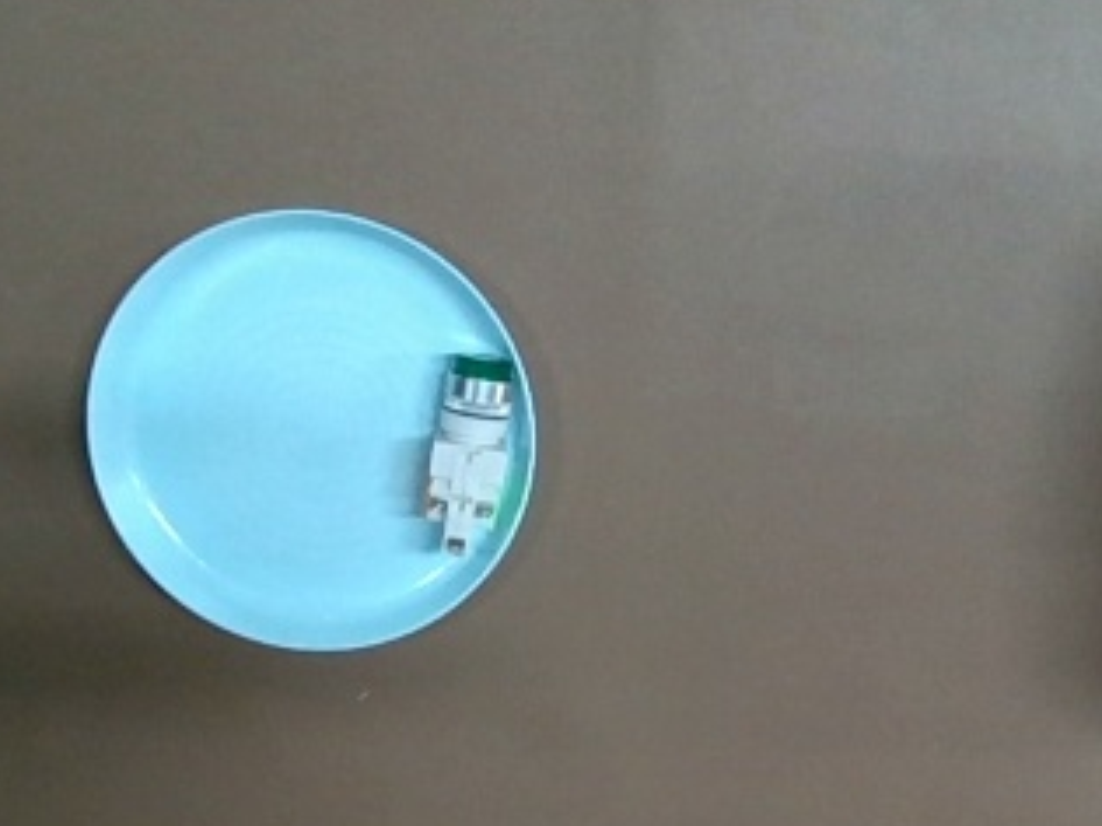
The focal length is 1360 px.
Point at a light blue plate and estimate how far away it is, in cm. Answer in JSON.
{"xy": [271, 369], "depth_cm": 56.6}
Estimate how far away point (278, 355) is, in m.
0.565
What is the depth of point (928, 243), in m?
0.560
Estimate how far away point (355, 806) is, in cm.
62.9
